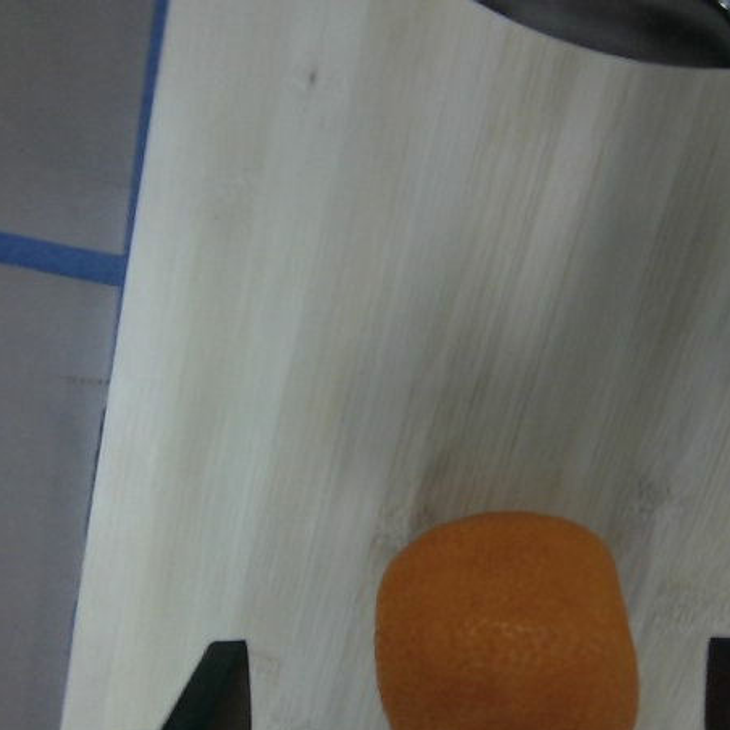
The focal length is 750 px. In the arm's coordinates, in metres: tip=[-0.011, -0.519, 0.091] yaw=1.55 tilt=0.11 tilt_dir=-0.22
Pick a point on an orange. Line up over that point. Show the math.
Orange: at (506, 638)
Going straight down, the gripper lands at: (465, 591)
Error right in the picture ≈ 0.010 m
Error up in the picture ≈ -0.007 m
Picture right, in the arm's axes = (cos(yaw), sin(yaw)) = (cos(1.55), sin(1.55)) = (0.021, 1.000)
Picture up, in the arm's axes = (-sin(yaw), cos(yaw)) = (-1.000, 0.021)
Move = error right × picture right + error up × picture up = 0.010 × (0.021, 1.000) + (-0.007) × (-1.000, 0.021) = (0.007, 0.010) m
New position = tip + move = (-0.011, -0.519) + (0.007, 0.010) = (-0.004, -0.509) m
Distance to move = √(0.007² + 0.010²) = 0.012 m
Lined up before the move (within 0.02 m)? 0.012 < 0.02, so yes
